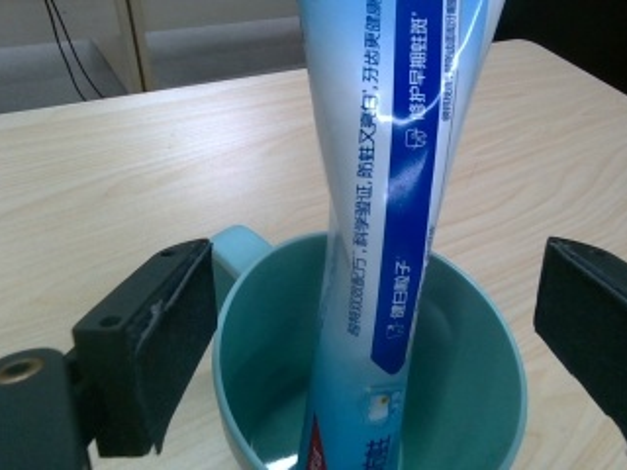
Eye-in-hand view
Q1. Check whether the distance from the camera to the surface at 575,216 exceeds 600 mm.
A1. No.

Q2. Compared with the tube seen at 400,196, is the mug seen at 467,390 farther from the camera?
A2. Yes.

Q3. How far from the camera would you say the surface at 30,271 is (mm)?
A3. 235

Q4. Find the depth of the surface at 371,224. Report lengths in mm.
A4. 94

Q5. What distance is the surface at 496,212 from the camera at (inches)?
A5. 12.5

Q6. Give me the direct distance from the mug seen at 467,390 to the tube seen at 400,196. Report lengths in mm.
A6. 81

